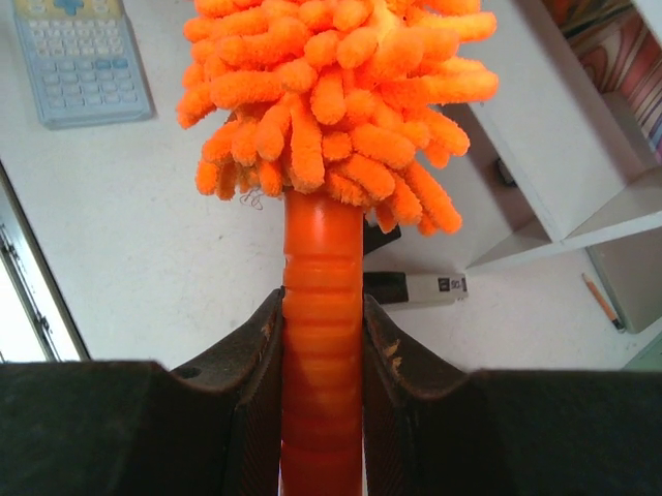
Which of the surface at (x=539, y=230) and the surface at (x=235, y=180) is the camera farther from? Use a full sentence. In this photo, of the surface at (x=539, y=230) and the surface at (x=235, y=180), the more distant one is the surface at (x=539, y=230).
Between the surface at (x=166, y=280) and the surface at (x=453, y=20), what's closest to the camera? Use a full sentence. When the surface at (x=166, y=280) and the surface at (x=453, y=20) are compared by distance to the camera, the closer is the surface at (x=453, y=20).
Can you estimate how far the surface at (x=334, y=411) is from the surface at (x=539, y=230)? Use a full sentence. In the real scene, the surface at (x=539, y=230) and the surface at (x=334, y=411) are separated by 378 mm, point to point.
